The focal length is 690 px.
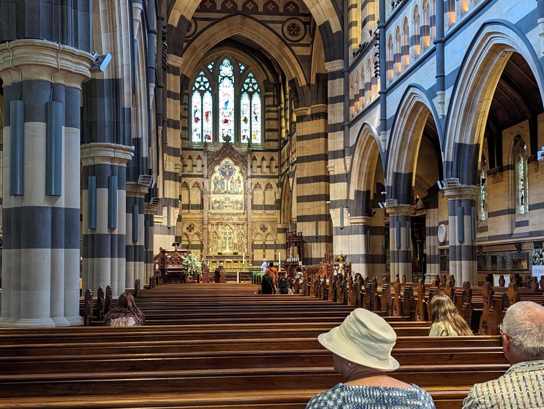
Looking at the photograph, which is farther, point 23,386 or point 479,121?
point 479,121

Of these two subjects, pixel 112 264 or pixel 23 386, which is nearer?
pixel 23 386

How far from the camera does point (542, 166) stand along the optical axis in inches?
820

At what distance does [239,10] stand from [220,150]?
9102 mm

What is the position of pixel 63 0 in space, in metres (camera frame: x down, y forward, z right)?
(-2.33, 7.95, -2.38)

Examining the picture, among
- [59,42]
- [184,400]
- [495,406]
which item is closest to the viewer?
[495,406]

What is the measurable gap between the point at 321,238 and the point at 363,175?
16.7 feet

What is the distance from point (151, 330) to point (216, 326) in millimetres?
1109

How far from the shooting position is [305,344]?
231 inches

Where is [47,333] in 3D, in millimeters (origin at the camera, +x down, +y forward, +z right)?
(1165, 6169, -2026)

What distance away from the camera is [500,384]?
286 centimetres

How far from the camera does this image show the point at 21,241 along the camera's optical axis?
7.73m

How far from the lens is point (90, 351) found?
5.14 meters

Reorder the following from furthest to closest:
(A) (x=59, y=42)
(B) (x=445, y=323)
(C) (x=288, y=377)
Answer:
(A) (x=59, y=42)
(B) (x=445, y=323)
(C) (x=288, y=377)

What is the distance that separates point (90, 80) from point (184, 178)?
2783 cm

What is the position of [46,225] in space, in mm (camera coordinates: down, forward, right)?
(240, 7787, -2554)

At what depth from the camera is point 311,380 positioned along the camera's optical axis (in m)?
4.45

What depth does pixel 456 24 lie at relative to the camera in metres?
18.1

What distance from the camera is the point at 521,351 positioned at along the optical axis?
9.35ft

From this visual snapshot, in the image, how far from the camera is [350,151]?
2925cm

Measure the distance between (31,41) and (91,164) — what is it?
5306 millimetres

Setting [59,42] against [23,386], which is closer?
[23,386]

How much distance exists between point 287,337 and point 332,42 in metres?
25.1
